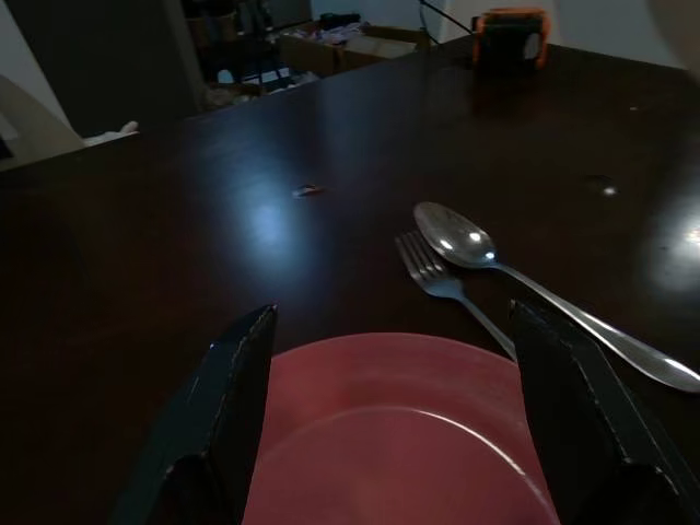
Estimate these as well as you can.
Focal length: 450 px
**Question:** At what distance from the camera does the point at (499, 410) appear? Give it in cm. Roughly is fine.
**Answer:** ~20 cm.

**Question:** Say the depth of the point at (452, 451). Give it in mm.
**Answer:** ~200 mm.

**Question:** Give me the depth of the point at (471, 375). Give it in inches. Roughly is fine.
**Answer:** ~9 in.

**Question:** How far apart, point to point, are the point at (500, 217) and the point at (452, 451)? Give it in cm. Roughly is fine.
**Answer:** ~21 cm.

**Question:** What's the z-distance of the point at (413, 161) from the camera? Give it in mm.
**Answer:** ~448 mm.

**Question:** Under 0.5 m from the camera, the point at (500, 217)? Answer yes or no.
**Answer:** Yes.

